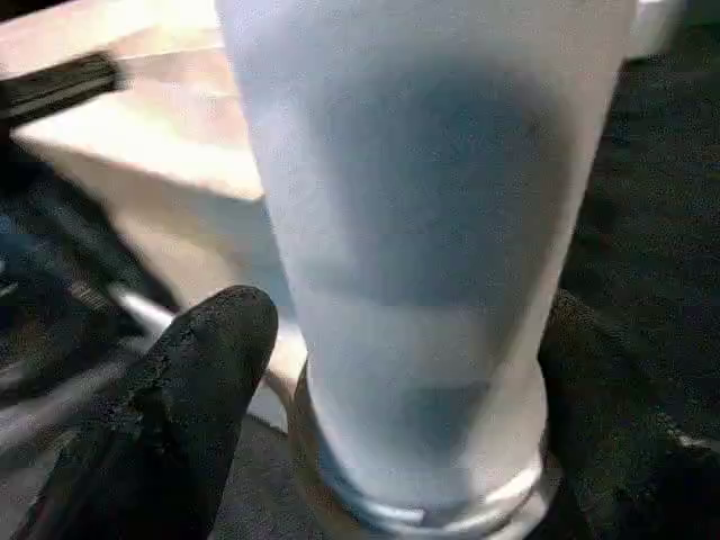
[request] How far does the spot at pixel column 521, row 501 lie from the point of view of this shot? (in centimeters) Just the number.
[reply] 7.5
